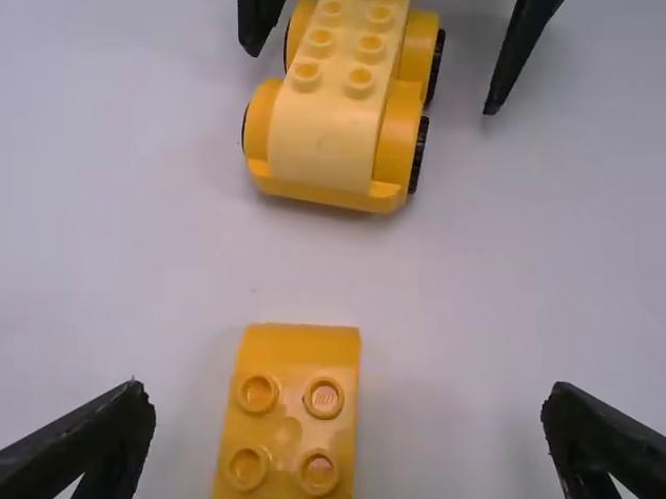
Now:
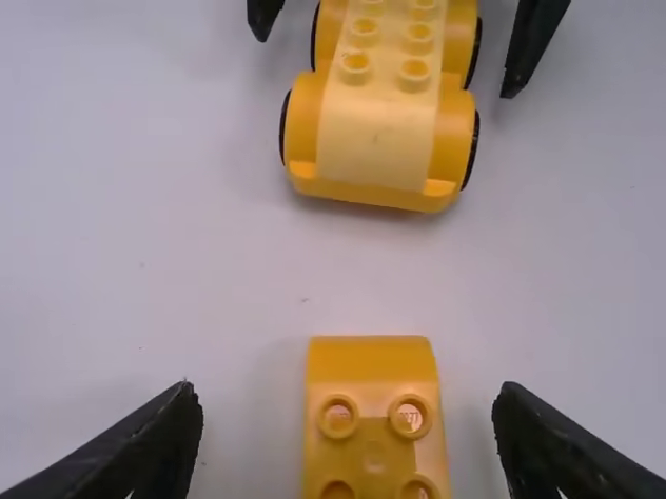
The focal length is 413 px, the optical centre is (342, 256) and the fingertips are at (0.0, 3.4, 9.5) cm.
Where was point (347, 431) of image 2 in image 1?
[264, 406]
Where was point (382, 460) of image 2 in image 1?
[293, 434]
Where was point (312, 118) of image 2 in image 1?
[266, 123]
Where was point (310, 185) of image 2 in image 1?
[269, 185]
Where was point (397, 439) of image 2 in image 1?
[311, 416]
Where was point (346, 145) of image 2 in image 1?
[294, 148]
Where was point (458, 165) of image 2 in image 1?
[402, 169]
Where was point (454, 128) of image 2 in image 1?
[399, 134]
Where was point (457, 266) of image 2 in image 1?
[407, 265]
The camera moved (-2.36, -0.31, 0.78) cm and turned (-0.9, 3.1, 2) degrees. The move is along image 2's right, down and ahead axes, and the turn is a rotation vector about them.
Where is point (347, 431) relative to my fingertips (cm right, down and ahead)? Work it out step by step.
In image 1: (264, 406)
Lens distortion: small
Without the rotation = (264, 406) rotated by (0.9, -3.1, -2) degrees = (246, 403)
Disparity in x = 246 − 347 = -101 px
Pixels from centre = 246 − 342 = -96 px
Depth = (focal length × move right − pixels from centre × move ahead) / disparity = (413 × (-2.36) − (-96) × 0.78) / (-101) = (-974.68 − (-74.88)) / (-101) = -899.8 / (-101) = 8.9 cm
Right of the camera = (x − centre x) × depth / focal length = (347 − 342) × 8.9 / 413 = 0.1 cm
Down from the camera = (y − centre y) × depth / focal length = (431 − 256) × 8.9 / 413 = 3.8 cm
From the fingertips = (right, down, depth) − fingertips = (0.1, 3.8, 8.9) − (0.0, 3.4, 9.5) = (0.1, 0.4, -0.6) cm
Between the fingers? yes
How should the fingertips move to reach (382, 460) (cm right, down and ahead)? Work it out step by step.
In image 1: (293, 434)
Lens distortion: small
Without the rotation = (293, 434) rotated by (0.9, -3.1, -2) degrees = (277, 430)
Disparity in x = 277 − 382 = -105 px
Pixels from centre = 277 − 342 = -65 px
Depth = (focal length × move right − pixels from centre × move ahead) / disparity = (413 × (-2.36) − (-65) × 0.78) / (-105) = (-974.68 − (-50.7)) / (-105) = -923.98 / (-105) = 8.8 cm
Right of the camera = (x − centre x) × depth / focal length = (382 − 342) × 8.8 / 413 = 0.9 cm
Down from the camera = (y − centre y) × depth / focal length = (460 − 256) × 8.8 / 413 = 4.3 cm
From the fingertips = (right, down, depth) − fingertips = (0.9, 4.3, 8.8) − (0.0, 3.4, 9.5) = (0.9, 0.9, -0.7) cm
Between the fingers? yes
